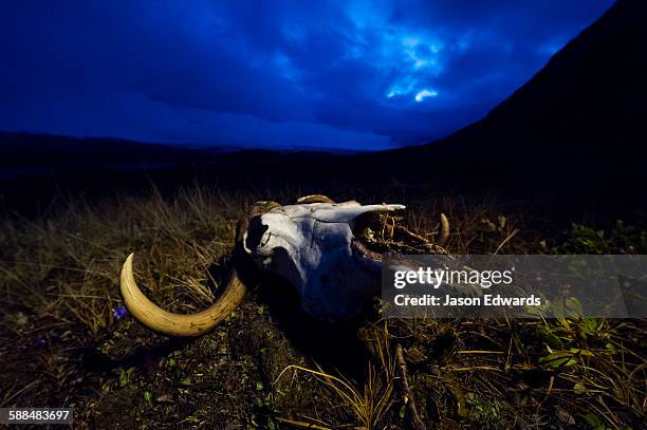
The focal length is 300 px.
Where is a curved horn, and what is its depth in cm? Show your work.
Position in the image: (178, 320)
Endpoints: (124, 302), (232, 311)
Apparent size = √((232 - 124)² + (311 - 302)²) = 108 px
Physical size ≈ 19.2 cm
Distance from the camera = focal length · physical size / apparent size = 300 · 19.2 / 108 = 53.3 cm
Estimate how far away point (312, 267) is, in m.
0.545
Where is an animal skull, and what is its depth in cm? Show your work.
Position in the image: (292, 258)
Endpoints: (130, 309), (444, 217)
Apparent size = √((444 - 130)² + (309 - 217)²) = 327 px
Physical size ≈ 59.4 cm
Distance from the camera = focal length · physical size / apparent size = 300 · 59.4 / 327 = 54.5 cm
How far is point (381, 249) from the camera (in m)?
0.471
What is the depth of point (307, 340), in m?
0.566
